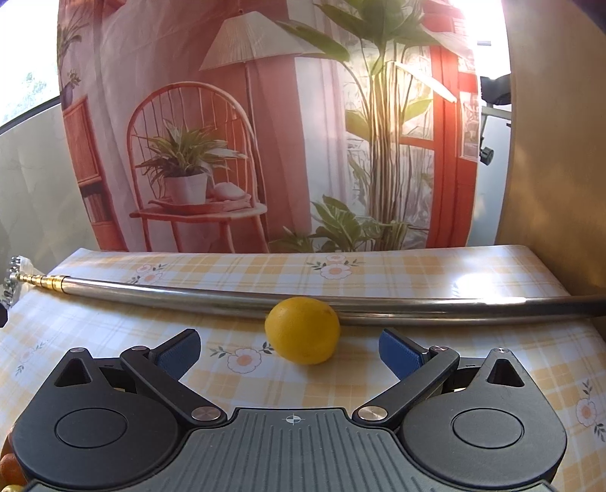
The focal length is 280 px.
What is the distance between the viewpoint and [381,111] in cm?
49.0

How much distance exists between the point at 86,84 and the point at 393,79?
87.9 centimetres

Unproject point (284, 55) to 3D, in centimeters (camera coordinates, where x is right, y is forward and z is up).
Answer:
(-1.3, 47.2, 43.5)

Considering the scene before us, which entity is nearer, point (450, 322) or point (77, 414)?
point (77, 414)

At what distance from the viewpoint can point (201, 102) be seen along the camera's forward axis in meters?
0.566

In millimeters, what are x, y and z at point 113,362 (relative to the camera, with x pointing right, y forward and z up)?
(-58, 75, -32)

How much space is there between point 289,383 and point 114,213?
88.4cm

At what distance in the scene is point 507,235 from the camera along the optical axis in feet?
1.292

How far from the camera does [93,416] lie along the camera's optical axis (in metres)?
0.045

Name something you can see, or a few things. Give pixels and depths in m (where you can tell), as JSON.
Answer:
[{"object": "checked tablecloth", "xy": [378, 273], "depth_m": 0.337}, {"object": "long metal pole", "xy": [435, 305], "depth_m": 0.235}, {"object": "wooden panel", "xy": [557, 151]}, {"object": "yellow lemon", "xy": [302, 330], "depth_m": 0.210}]

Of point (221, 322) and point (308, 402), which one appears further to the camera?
point (221, 322)

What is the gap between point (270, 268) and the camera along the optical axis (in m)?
0.375

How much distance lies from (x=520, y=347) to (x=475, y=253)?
0.190 meters

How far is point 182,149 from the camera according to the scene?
64.6 cm

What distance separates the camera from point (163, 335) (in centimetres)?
27.6

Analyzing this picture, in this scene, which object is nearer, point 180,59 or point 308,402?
point 308,402

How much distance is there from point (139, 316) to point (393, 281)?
0.309 m

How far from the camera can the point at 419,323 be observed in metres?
0.237
